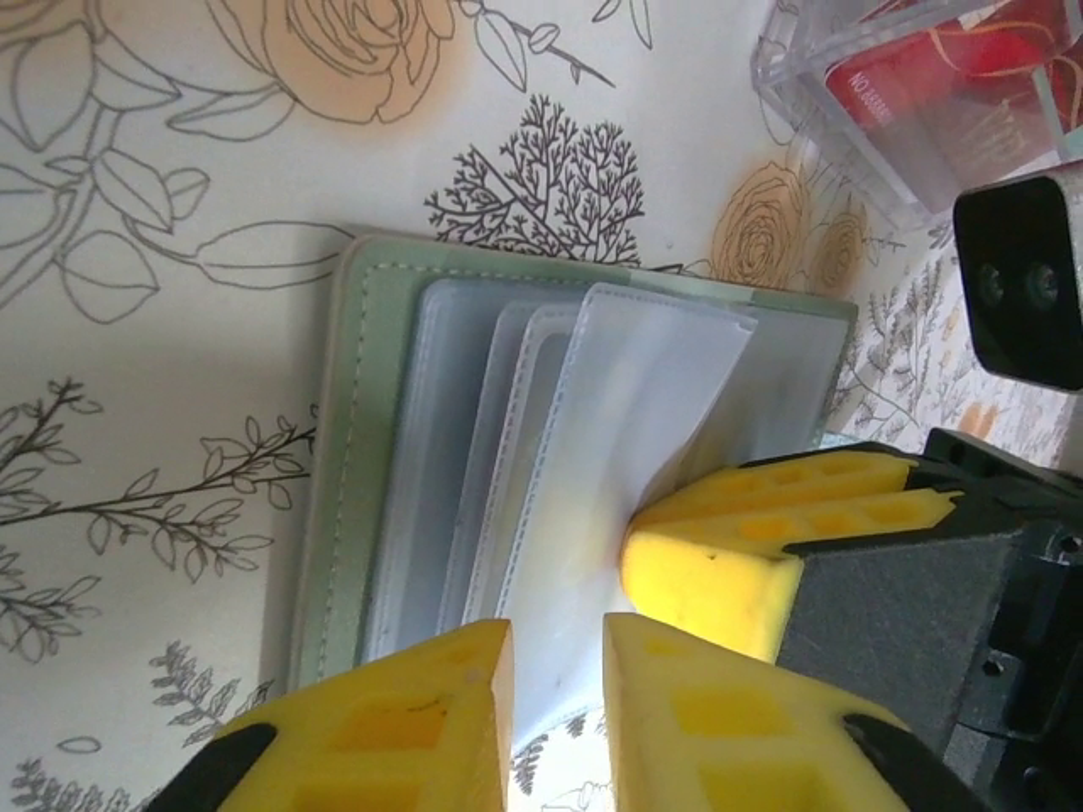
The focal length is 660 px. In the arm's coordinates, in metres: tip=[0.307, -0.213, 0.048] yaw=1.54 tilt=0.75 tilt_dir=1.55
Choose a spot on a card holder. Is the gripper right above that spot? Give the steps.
Card holder: pixel (364, 459)
Going straight down, the gripper lands at: (439, 553)
Error right in the picture ≈ -0.010 m
Error up in the picture ≈ 0.021 m
Picture right, in the arm's axes = (cos(yaw), sin(yaw)) = (cos(1.54), sin(1.54)) = (0.031, 1.000)
Picture up, in the arm's axes = (-sin(yaw), cos(yaw)) = (-1.000, 0.031)
Move = error right × picture right + error up × picture up = -0.010 × (0.031, 1.000) + 0.021 × (-1.000, 0.031) = (-0.021, -0.009) m
New position = tip + move = (0.307, -0.213) + (-0.021, -0.009) = (0.286, -0.222) m
Distance to move = √((-0.021)² + (-0.009)²) = 0.023 m
Lined up (within 0.02 m)? 0.023 ≥ 0.02, so no
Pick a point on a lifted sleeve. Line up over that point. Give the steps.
Lifted sleeve: pixel (660, 389)
Going straight down, the gripper lands at: (439, 553)
Error right in the picture ≈ 0.048 m
Error up in the picture ≈ 0.018 m
Picture right, in the arm's axes = (cos(yaw), sin(yaw)) = (cos(1.54), sin(1.54)) = (0.031, 1.000)
Picture up, in the arm's axes = (-sin(yaw), cos(yaw)) = (-1.000, 0.031)
Move = error right × picture right + error up × picture up = 0.048 × (0.031, 1.000) + 0.018 × (-1.000, 0.031) = (-0.017, 0.049) m
New position = tip + move = (0.307, -0.213) + (-0.017, 0.049) = (0.290, -0.164) m
Distance to move = √((-0.017)² + 0.049²) = 0.052 m
Lined up to begin with (within 0.02 m)? 0.052 ≥ 0.02, so no
